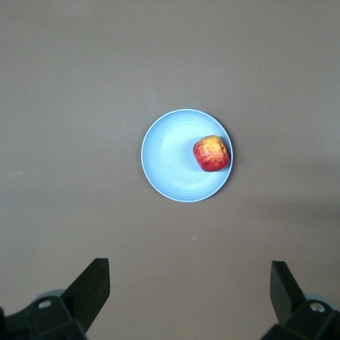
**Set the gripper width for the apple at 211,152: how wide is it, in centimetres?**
Probably around 6.3cm.

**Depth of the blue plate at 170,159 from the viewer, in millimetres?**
613mm from the camera.

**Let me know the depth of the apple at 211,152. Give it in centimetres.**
Close to 53.0cm.

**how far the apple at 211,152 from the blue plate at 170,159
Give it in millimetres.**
About 122mm apart.

